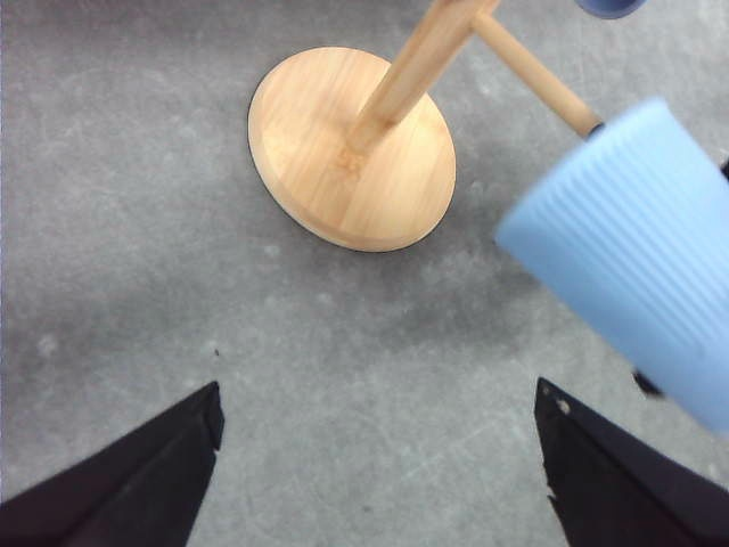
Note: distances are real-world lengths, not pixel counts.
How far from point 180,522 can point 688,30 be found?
0.739 meters

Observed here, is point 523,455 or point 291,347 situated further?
point 523,455

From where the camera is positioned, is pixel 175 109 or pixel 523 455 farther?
pixel 523 455

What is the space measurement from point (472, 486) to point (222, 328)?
0.183m

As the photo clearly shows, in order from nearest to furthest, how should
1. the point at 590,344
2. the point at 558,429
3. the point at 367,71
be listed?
the point at 558,429, the point at 367,71, the point at 590,344

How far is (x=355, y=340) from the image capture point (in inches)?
12.80

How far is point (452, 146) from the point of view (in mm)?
389

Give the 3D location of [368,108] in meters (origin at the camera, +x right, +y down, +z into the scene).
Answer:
(-0.007, -0.101, 0.318)

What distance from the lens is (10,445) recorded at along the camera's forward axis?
0.239 meters

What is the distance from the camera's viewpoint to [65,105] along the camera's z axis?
29.4 cm

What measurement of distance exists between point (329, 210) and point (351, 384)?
0.362 ft

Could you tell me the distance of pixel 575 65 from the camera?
0.503m

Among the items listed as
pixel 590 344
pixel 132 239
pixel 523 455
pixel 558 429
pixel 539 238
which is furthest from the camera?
pixel 590 344

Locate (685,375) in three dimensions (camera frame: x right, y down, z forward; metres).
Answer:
(0.109, 0.036, 0.185)

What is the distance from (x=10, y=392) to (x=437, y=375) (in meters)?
0.234

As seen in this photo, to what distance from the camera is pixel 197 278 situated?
29.6 cm

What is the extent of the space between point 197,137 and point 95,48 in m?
0.077

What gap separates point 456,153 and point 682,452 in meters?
0.297

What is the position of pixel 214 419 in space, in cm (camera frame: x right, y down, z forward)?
(-3.7, 3.3, 11.8)

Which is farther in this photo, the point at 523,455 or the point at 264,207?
the point at 523,455

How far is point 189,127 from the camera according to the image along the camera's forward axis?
0.321m

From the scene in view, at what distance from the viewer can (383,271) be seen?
34.8 centimetres

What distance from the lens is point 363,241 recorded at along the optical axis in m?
0.337
